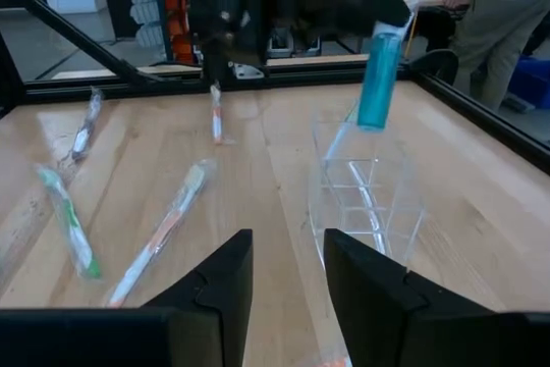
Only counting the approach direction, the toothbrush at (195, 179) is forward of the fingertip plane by 242 millimeters.
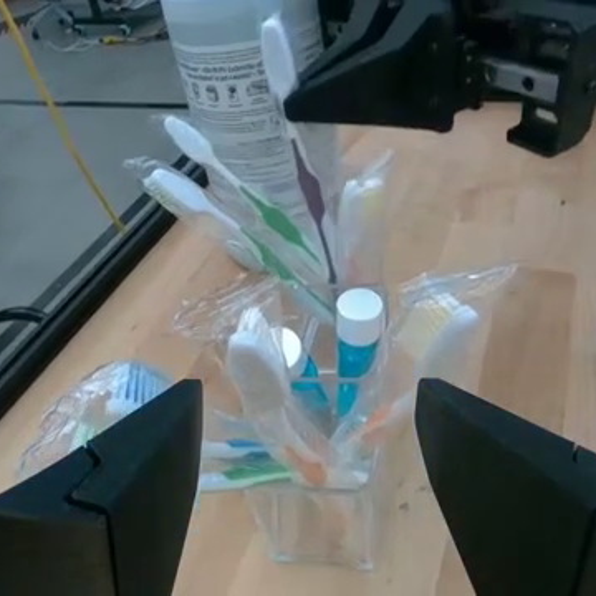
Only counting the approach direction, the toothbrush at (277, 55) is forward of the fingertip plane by 164 millimeters.
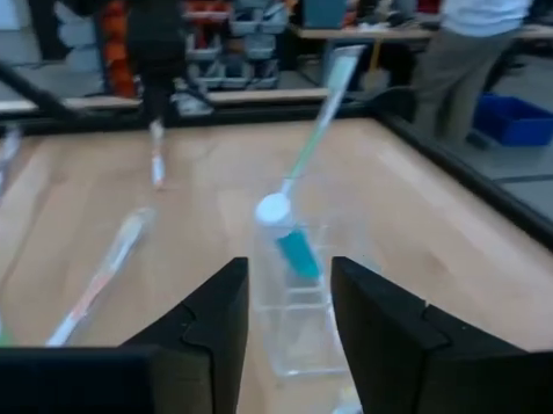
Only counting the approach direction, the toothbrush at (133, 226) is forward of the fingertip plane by 241 millimeters.
